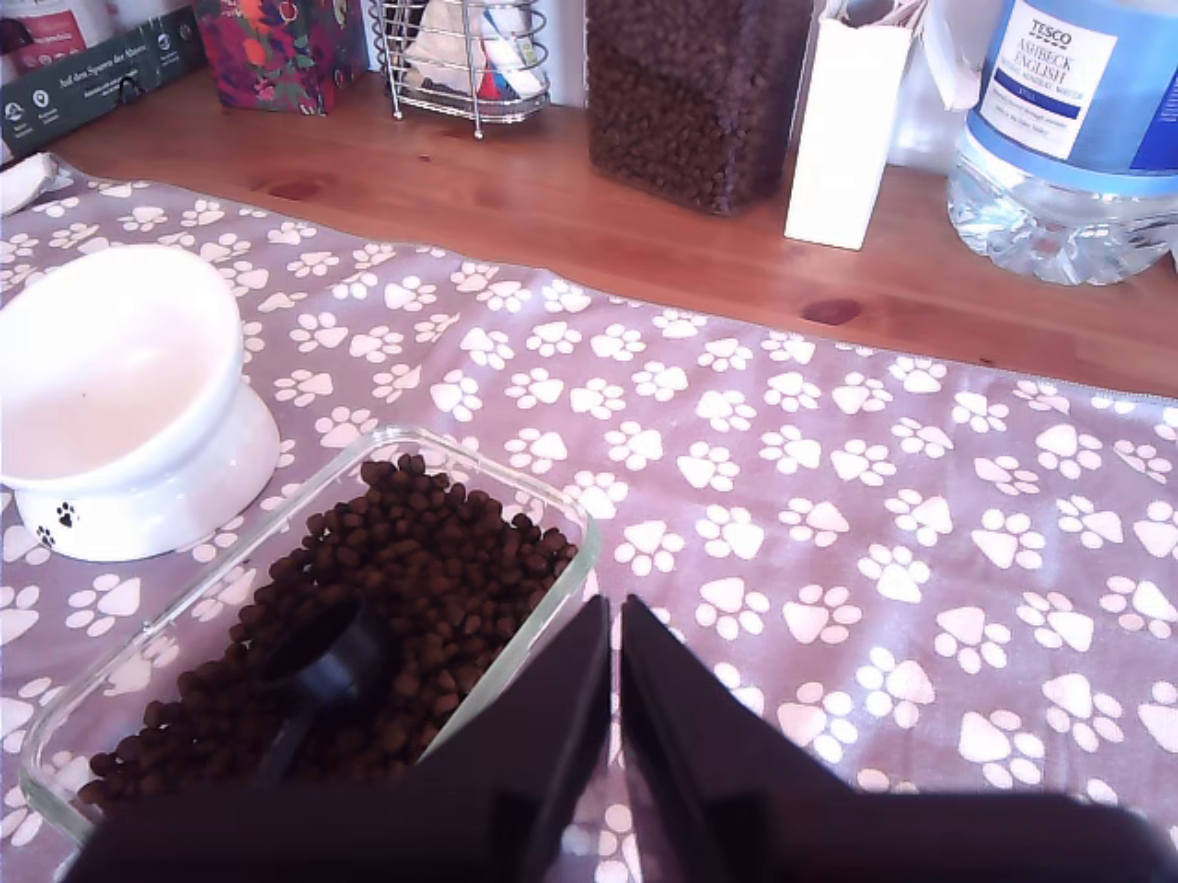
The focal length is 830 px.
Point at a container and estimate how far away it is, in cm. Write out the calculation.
Pixel: (692, 78)
Endpoints: (589, 106), (794, 106)
Size in the image = 794 - 589 = 205 px
Real size ≈ 14.8 cm
Depth = focal length * real size / size in the image = 830 * 14.8 / 205 = 59.9 cm
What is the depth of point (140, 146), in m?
0.69
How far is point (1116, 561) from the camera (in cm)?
38.7
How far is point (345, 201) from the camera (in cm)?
62.5
